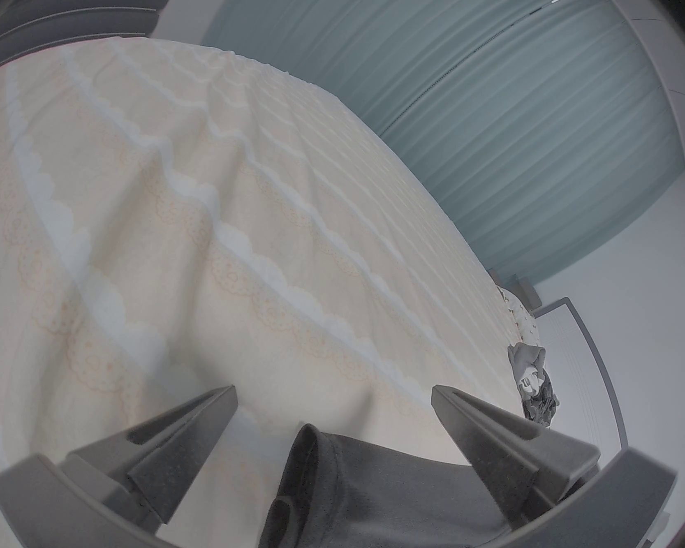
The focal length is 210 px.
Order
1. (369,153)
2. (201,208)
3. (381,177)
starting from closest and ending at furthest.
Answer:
1. (201,208)
2. (381,177)
3. (369,153)

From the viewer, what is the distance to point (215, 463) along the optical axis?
0.055 meters

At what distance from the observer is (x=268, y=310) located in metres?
0.110

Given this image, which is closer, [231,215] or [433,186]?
[231,215]

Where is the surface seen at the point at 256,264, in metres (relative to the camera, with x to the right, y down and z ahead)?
(-0.050, -0.006, 0.119)

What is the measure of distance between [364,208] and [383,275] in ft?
0.341

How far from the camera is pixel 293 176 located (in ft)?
0.642

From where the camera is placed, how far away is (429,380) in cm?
18.3

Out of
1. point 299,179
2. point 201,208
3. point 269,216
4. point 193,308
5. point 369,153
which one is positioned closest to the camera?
point 193,308

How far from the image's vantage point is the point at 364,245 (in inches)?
8.71

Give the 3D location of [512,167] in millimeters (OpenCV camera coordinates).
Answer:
(1141, -728, 1126)

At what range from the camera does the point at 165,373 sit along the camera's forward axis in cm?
5.9

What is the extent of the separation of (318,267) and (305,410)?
0.317ft

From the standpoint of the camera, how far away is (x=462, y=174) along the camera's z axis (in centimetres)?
126.2

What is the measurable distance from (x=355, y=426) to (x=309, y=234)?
139 mm

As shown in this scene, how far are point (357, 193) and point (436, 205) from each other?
812 millimetres

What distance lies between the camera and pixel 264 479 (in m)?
0.063

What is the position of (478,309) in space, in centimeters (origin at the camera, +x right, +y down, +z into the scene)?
(34.0, 8.5, 47.7)

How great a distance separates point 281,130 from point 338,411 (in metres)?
0.309

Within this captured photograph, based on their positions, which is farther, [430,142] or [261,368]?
[430,142]

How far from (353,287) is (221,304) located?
104 mm

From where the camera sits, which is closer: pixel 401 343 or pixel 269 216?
pixel 269 216

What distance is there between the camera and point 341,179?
0.895ft
